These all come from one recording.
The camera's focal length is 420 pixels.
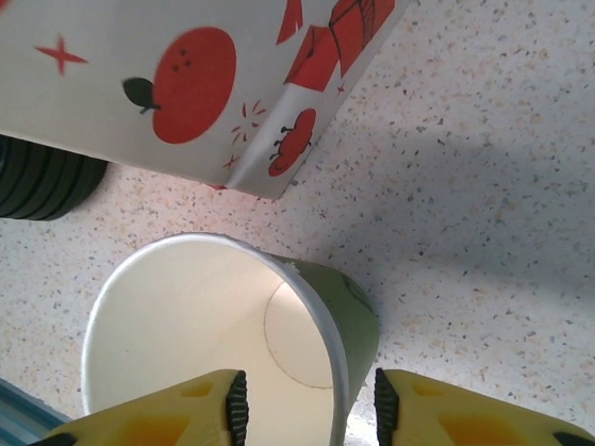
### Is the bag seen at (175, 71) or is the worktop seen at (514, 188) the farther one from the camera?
the worktop

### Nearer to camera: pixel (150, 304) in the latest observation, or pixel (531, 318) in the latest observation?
pixel (150, 304) in the latest observation

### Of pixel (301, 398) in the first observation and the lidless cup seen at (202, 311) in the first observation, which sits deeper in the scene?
pixel (301, 398) in the first observation

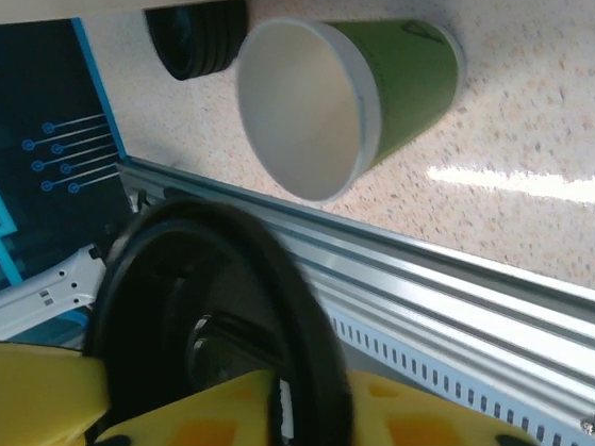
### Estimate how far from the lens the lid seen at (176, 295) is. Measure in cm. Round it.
13 cm

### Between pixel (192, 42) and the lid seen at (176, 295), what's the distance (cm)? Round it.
27 cm

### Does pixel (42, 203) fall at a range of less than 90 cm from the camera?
yes

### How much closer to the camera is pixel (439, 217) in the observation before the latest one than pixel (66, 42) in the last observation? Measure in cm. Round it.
51 cm

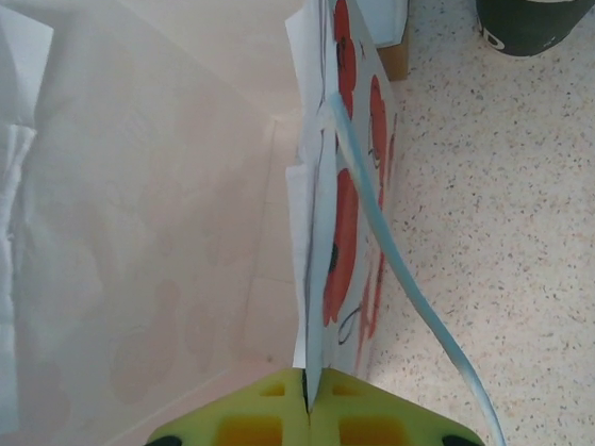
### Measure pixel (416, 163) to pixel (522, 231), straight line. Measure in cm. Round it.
9 cm

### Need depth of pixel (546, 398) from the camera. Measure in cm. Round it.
28 cm

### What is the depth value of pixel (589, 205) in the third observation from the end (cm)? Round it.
18 cm

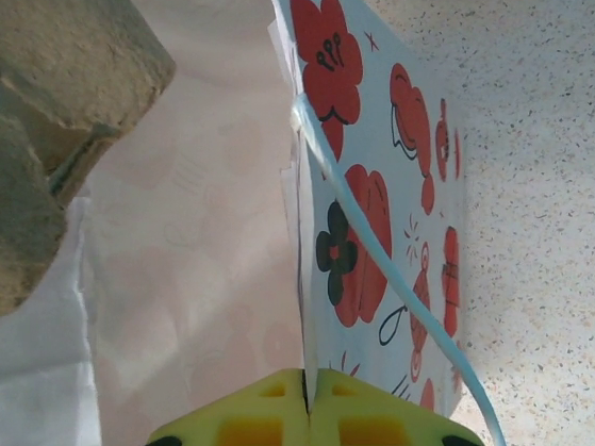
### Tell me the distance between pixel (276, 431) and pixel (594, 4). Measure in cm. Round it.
39 cm

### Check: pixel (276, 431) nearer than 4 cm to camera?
no

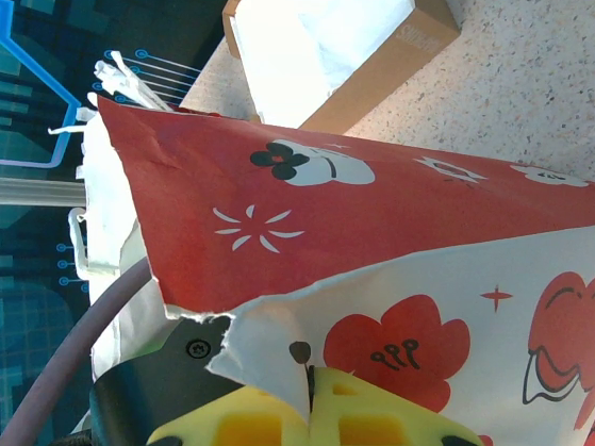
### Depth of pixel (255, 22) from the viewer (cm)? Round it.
46 cm

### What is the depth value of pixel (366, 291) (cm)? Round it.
10 cm

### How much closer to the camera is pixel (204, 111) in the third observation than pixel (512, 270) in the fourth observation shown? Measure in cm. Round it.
9 cm

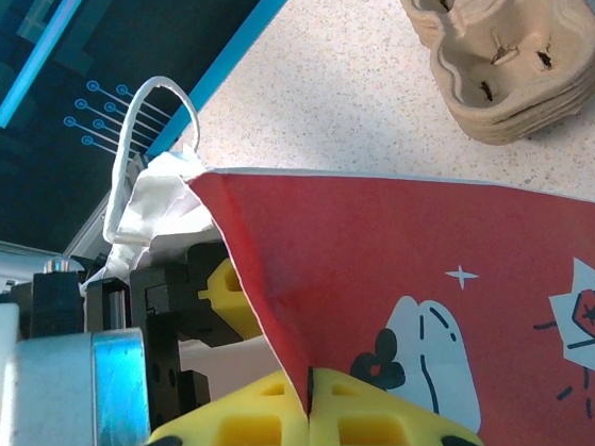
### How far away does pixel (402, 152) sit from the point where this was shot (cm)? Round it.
43 cm

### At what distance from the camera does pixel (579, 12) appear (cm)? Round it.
28 cm

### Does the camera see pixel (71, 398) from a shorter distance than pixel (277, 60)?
yes

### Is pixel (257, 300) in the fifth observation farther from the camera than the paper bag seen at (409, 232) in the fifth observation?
no

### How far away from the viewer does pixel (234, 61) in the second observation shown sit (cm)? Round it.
40 cm

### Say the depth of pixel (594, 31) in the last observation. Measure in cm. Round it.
27 cm

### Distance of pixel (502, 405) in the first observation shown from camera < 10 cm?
yes

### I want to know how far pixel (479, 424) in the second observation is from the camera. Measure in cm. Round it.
6 cm

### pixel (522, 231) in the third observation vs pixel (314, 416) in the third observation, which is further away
pixel (522, 231) in the third observation

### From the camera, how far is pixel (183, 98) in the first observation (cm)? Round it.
13 cm

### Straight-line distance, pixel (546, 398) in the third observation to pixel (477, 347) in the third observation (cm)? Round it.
6 cm

